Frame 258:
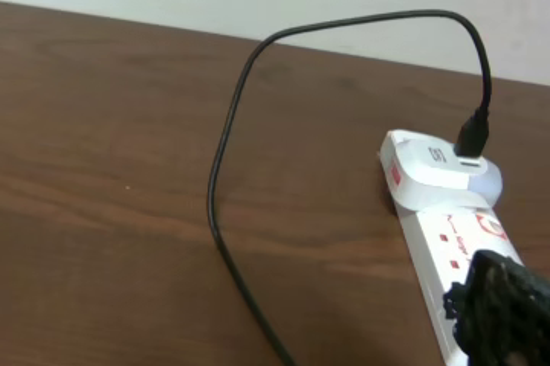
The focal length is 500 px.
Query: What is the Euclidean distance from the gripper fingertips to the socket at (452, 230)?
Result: 28.0 centimeters
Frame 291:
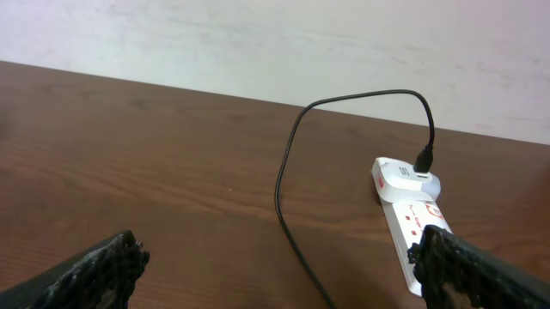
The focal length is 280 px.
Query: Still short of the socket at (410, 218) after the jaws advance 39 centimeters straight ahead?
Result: no
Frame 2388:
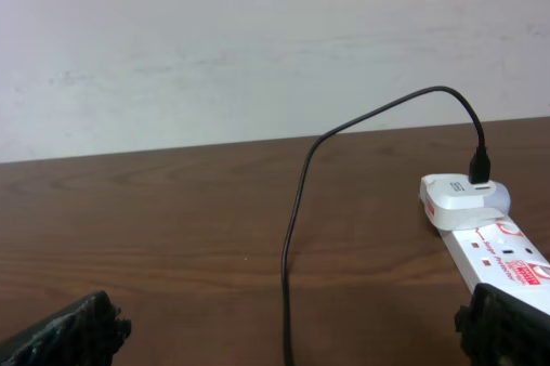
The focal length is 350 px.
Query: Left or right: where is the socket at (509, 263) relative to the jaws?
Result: right
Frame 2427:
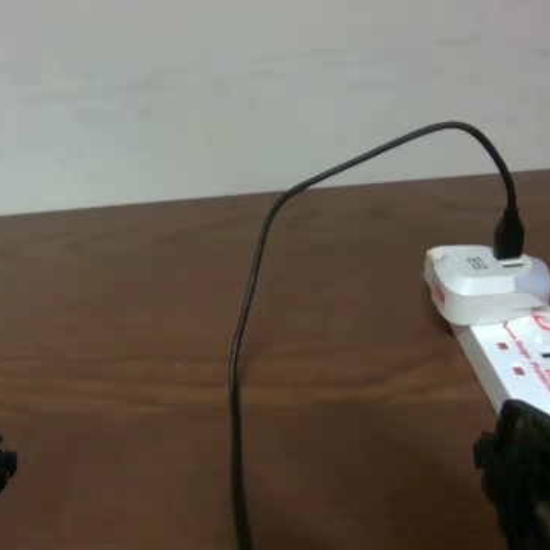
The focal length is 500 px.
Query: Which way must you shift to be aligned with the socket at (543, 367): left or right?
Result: right
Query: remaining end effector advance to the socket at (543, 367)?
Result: 16.8 centimeters
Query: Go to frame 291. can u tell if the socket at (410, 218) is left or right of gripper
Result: right
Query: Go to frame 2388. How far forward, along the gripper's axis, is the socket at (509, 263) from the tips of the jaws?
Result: 16.4 centimeters
